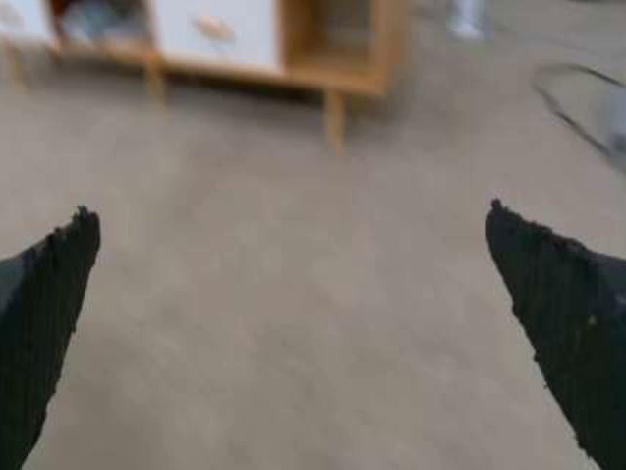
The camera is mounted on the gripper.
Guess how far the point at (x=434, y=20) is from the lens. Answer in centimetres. 216.7 cm.
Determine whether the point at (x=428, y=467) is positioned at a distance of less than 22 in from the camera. No.
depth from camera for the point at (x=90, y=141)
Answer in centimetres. That's 155.1 cm.
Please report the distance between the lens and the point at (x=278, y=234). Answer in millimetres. The point at (x=278, y=234) sits about 1154 mm away.
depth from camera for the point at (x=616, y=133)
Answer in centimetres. The depth is 132.8 cm.
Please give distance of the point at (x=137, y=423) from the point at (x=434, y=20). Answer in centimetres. 186.9 cm or so.
